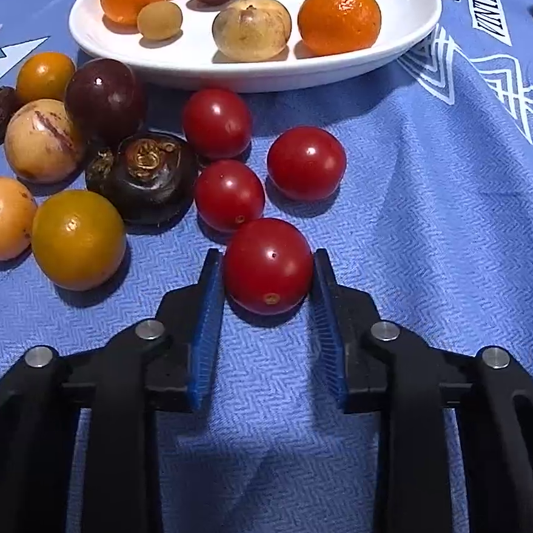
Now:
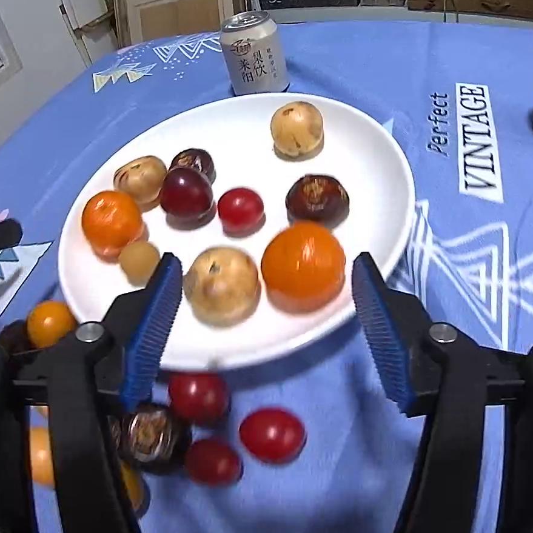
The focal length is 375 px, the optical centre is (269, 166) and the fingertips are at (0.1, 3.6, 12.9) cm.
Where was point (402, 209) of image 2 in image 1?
[428, 7]
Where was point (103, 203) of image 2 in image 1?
out of view
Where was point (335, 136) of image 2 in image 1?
out of view
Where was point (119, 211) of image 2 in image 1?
out of view
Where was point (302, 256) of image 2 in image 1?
[342, 2]
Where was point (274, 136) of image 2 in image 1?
out of view
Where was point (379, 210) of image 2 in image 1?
[404, 12]
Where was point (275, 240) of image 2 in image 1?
out of view
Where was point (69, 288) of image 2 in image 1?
[82, 36]
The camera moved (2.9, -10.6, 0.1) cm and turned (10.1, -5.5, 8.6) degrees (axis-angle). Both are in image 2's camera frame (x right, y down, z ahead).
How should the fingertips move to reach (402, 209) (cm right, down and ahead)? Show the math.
Match in image 1: (428, 7)
Lens distortion: too large to triangulate
Estimated depth ≈ 21.5 cm
Right of the camera ≈ 8.0 cm
Down from the camera ≈ 2.6 cm
Offset = (right, down, depth) - fingertips = (8.0, 2.6, 21.5) - (0.1, 3.6, 12.9) = (7.9, -1.0, 8.6) cm
Between the fingers? no
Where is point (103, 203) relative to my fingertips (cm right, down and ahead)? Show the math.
Match in image 1: out of view, so can't triangulate
Estimated depth ≈ 24.7 cm
Right of the camera ≈ -11.8 cm
Down from the camera ≈ 2.7 cm
Offset = (right, down, depth) - fingertips = (-11.8, 2.7, 24.7) - (0.1, 3.6, 12.9) = (-11.9, -0.9, 11.8) cm
Between the fingers? no
